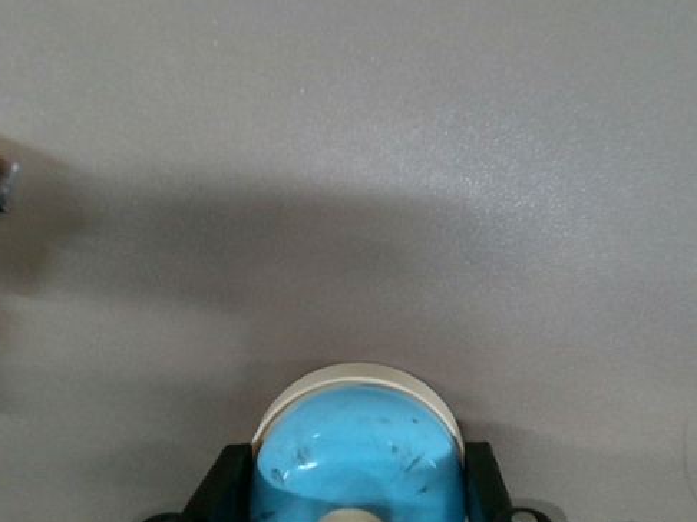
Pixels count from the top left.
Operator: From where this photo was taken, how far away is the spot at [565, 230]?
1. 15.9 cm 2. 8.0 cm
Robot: 1
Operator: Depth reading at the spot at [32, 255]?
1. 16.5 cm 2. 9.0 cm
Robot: 1
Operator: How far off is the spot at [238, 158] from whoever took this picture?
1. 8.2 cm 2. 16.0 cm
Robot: 2
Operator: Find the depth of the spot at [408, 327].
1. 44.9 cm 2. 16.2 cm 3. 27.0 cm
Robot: 2
